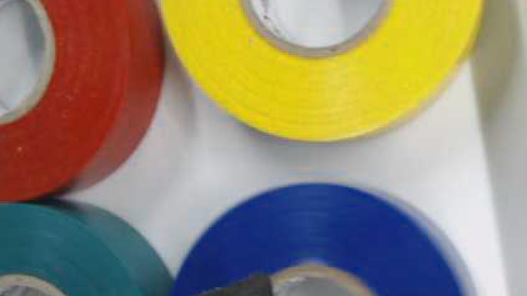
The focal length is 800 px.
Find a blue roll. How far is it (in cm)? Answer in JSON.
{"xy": [342, 229], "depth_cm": 17.9}
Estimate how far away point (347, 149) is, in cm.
19.8
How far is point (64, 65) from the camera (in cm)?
18.7
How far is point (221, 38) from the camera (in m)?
0.179
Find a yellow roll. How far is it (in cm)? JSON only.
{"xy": [351, 89], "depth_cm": 17.6}
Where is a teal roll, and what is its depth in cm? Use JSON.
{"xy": [73, 247], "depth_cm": 19.4}
